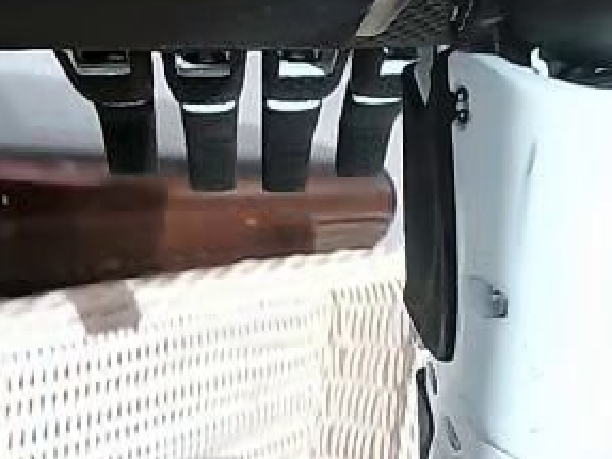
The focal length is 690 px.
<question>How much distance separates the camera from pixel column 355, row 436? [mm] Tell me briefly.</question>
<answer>The estimated depth of pixel column 355, row 436 from the camera is 396 mm.</answer>
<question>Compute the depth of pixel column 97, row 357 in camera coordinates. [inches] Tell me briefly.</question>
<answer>The depth of pixel column 97, row 357 is 11.7 in.</answer>
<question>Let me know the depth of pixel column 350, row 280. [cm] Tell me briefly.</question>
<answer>From the lens, pixel column 350, row 280 is about 31.0 cm away.</answer>
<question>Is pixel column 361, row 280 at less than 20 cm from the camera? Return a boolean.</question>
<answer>false</answer>
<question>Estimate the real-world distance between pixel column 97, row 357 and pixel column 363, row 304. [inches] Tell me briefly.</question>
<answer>Measured point to point, pixel column 97, row 357 and pixel column 363, row 304 are 5.9 in apart.</answer>
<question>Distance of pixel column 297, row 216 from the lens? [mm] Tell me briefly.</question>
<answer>Pixel column 297, row 216 has a depth from the camera of 366 mm.</answer>
